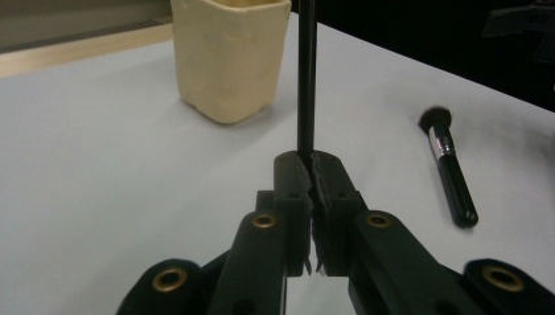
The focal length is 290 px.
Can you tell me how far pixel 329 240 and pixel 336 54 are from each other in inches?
17.34

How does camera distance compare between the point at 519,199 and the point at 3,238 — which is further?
the point at 519,199

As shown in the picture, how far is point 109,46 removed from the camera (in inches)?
15.88

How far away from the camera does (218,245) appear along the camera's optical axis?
0.19 m

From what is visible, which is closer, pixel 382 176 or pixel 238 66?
pixel 238 66

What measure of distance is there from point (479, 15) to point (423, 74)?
33.0 cm

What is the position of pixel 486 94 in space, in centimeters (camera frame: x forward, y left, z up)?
(44.7, -32.9, 9.9)

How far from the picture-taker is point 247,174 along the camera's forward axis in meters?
0.24

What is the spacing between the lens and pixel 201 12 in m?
0.22

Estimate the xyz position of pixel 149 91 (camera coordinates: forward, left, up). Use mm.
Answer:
(302, 135, 69)

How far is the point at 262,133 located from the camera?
0.927 ft

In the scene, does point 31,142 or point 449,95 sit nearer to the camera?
point 31,142

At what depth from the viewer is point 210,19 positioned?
8.45 inches

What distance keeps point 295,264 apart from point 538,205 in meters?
0.31

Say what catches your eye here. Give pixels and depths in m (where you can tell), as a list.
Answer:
- cream cup (230, 54): 0.228 m
- thin black brush (305, 72)

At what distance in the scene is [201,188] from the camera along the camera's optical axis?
220mm

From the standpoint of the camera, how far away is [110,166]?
22.1 cm

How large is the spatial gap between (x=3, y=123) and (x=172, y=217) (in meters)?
0.17
